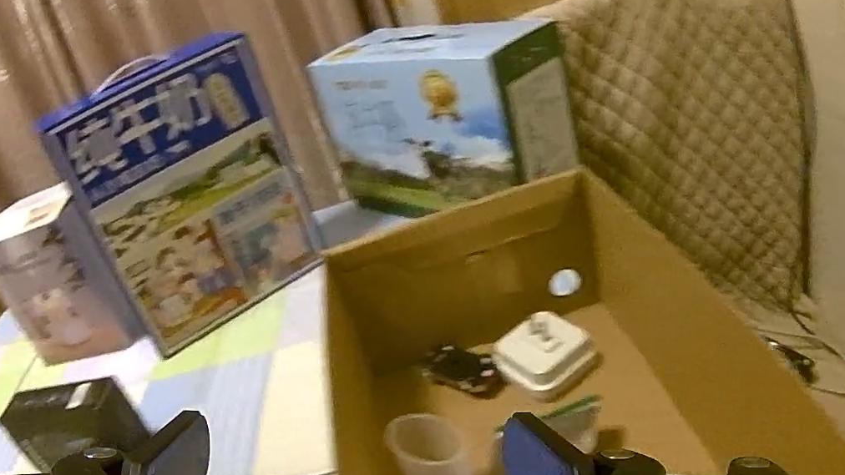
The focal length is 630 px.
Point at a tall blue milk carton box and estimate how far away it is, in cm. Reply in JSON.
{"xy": [174, 161], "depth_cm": 59.3}
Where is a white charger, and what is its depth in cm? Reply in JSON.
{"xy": [545, 353], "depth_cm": 44.4}
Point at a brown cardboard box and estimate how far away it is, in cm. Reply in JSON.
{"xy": [689, 383], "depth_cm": 35.8}
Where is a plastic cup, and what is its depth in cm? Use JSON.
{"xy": [429, 452], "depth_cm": 38.0}
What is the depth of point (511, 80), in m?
0.544
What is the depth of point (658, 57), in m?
0.690
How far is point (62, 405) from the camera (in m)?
0.497
